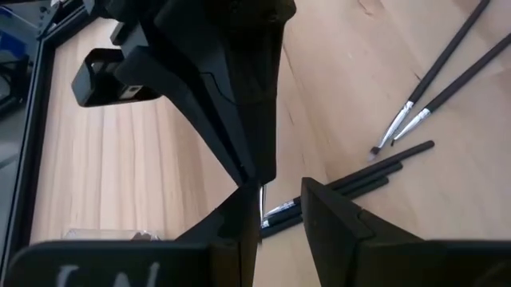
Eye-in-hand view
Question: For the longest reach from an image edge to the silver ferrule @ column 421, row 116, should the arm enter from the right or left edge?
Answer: Left

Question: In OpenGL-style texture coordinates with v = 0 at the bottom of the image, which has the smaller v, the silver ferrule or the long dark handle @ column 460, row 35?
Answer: The silver ferrule

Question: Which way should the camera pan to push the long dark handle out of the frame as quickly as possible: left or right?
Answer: Left

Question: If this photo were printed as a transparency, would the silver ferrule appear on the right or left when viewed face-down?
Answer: Left

